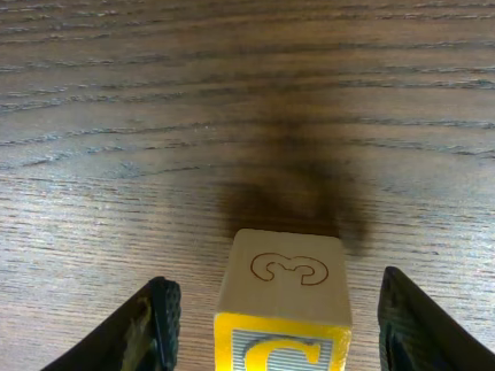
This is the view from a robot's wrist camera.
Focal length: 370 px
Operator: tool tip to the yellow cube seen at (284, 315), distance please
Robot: The separation between the fingertips and the yellow cube seen at (284, 315) measures 1.8cm.
